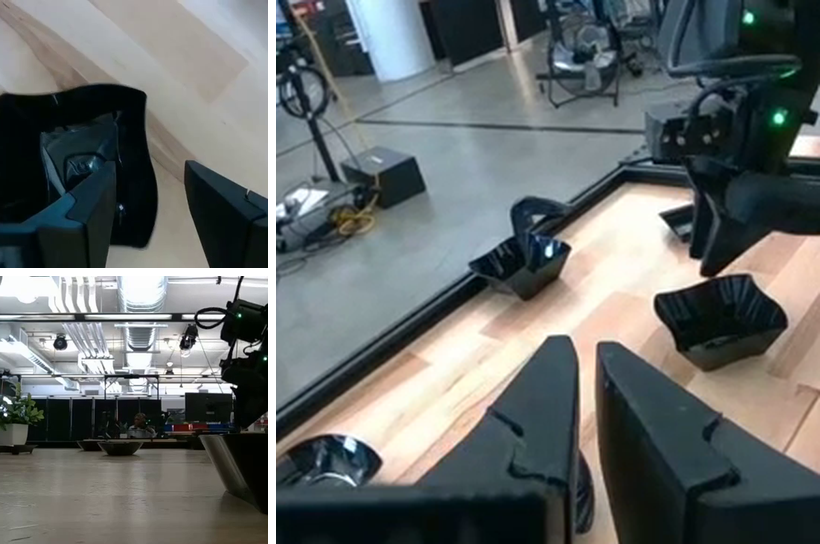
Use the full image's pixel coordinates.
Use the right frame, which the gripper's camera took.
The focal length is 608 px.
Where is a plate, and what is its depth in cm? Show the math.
Pixel: (719, 318)
Edge pixels: (673, 336), (776, 302)
Size in pixels = √((776 − 673)² + (336 − 302)²) = 108 px
Physical size ≈ 8.5 cm
Distance = focal length × physical size ÷ size in pixels = 608 × 8.5 ÷ 108 = 47.9 cm
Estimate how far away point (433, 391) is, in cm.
53.1
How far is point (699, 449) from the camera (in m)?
0.07
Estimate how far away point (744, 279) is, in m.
0.50
